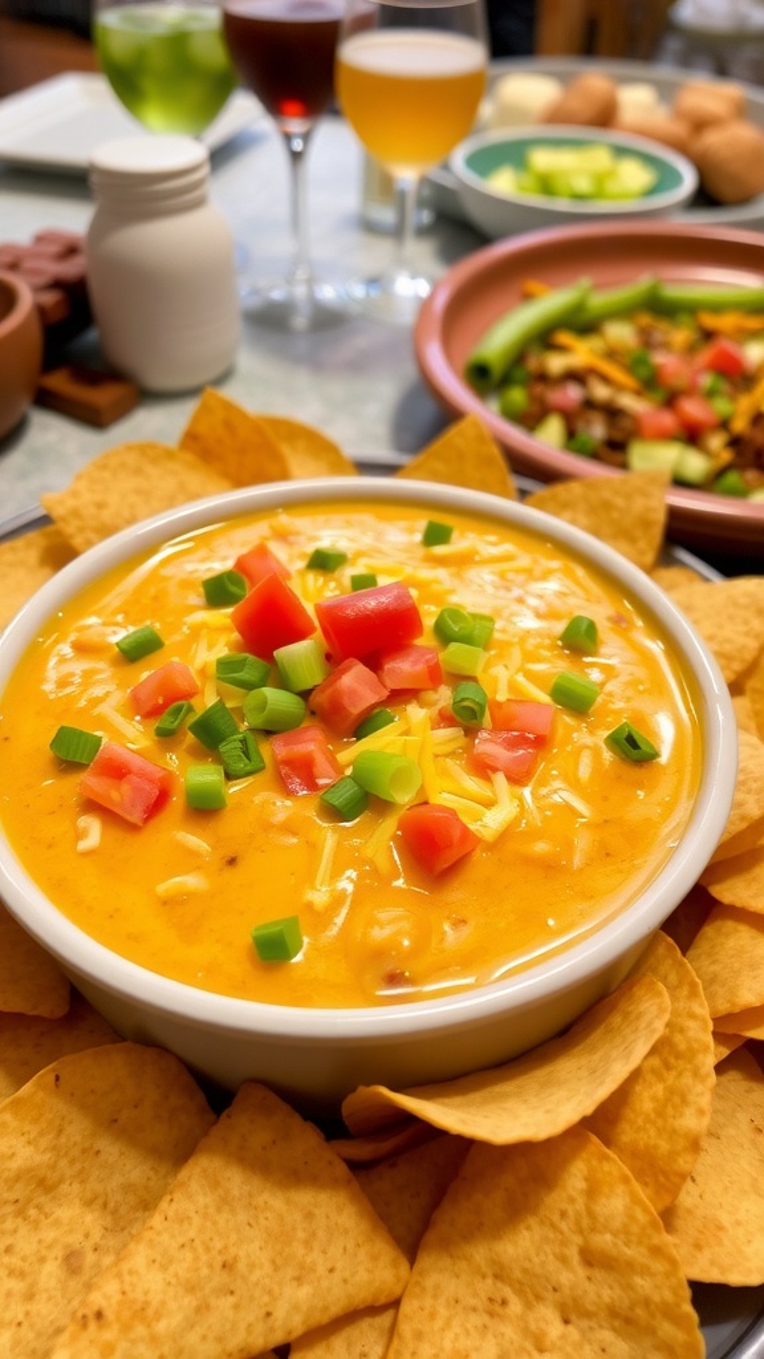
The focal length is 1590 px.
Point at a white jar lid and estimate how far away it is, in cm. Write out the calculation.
Location: (149, 157)
Opposite edges: (90, 161), (208, 153)
Apparent size = sqrt((208 - 90)^2 + (161 - 153)^2) = 118 px
Physical size ≈ 4.3 cm
Depth = focal length * physical size / apparent size = 1590 * 4.3 / 118 = 57.9 cm
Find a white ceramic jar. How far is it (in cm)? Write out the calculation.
Location: (162, 264)
Opposite edges: (143, 136), (178, 389)
Apparent size = sqrt((178 - 143)^2 + (389 - 136)^2) = 255 px
Physical size ≈ 9.3 cm
Depth = focal length * physical size / apparent size = 1590 * 9.3 / 255 = 58.0 cm
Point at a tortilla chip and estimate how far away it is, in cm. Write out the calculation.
Location: (533, 1078)
Opposite edges: (353, 1130), (666, 1021)
Apparent size = sqrt((666 - 353)^2 + (1130 - 1021)^2) = 331 px
Physical size ≈ 7.8 cm
Depth = focal length * physical size / apparent size = 1590 * 7.8 / 331 = 37.5 cm
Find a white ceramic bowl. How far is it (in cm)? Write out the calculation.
Location: (560, 210)
Opposite edges: (456, 179), (697, 179)
Apparent size = 697 - 456 = 241 px
Physical size ≈ 10.6 cm
Depth = focal length * physical size / apparent size = 1590 * 10.6 / 241 = 69.9 cm
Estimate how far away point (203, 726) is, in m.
0.405
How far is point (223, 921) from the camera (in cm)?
38.0
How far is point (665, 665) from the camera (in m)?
0.438
